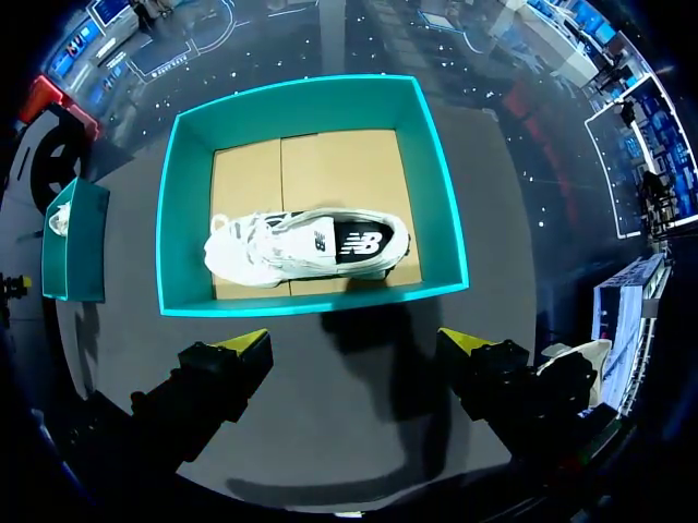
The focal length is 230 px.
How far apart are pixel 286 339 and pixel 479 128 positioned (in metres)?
0.58

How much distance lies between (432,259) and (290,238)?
0.19 m

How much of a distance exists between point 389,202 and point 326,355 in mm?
273

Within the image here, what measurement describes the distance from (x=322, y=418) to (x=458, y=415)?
268mm

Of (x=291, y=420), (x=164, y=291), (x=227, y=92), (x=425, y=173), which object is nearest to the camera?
(x=164, y=291)

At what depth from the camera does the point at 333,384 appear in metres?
0.34

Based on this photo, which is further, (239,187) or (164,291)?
(239,187)

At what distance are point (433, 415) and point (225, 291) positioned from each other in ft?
1.46

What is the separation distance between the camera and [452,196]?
241 mm

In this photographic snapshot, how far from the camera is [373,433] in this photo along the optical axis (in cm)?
33.1

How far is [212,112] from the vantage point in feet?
0.85

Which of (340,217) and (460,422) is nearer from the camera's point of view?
(340,217)

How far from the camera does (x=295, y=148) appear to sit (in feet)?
1.23

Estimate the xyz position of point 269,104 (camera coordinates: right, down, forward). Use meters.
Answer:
(-0.125, -0.220, 0.278)

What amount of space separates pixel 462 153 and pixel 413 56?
0.32 meters

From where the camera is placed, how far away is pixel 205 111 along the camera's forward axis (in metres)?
0.25

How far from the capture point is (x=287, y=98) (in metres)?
0.28

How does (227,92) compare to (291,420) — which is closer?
(291,420)

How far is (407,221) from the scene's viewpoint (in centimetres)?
37.3

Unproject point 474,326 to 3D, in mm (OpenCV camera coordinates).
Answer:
(220, 136, 364)

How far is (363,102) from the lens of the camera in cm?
30.7

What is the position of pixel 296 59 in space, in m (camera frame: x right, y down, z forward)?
(-0.142, -0.471, 0.409)

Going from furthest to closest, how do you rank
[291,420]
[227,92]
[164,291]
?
[227,92]
[291,420]
[164,291]
